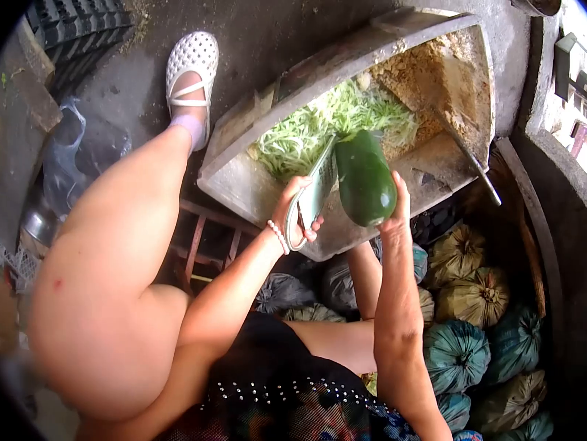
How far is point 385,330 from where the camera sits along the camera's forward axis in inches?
12.07

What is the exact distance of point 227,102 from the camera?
0.376 m

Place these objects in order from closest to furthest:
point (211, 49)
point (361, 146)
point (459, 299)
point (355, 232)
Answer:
point (211, 49)
point (361, 146)
point (355, 232)
point (459, 299)

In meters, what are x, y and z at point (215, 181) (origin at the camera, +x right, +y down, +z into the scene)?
(-0.117, -0.058, 0.322)

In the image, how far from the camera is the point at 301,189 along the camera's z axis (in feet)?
1.112

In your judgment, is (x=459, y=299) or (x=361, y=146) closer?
(x=361, y=146)

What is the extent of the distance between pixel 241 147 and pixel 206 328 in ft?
0.736

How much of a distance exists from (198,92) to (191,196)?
0.983ft

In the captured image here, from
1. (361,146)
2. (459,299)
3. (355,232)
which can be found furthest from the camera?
(459,299)

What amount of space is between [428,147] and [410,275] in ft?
1.156

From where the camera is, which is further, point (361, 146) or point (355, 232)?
point (355, 232)

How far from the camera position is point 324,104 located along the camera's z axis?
0.365m

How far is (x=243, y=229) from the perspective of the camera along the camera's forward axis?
0.617 m

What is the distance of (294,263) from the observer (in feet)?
3.093

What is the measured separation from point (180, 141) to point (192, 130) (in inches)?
1.97

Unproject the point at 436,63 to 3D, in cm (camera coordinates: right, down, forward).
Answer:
(29.2, -32.3, 30.9)

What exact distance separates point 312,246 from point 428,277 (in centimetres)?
71.0

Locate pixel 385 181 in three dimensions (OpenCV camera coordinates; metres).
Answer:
(0.148, -0.062, 0.339)

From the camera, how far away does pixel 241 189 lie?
1.212ft

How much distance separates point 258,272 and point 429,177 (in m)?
0.429

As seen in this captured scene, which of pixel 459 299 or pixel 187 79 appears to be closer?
pixel 187 79

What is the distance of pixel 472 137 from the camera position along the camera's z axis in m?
0.360

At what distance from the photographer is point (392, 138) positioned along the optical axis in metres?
0.478
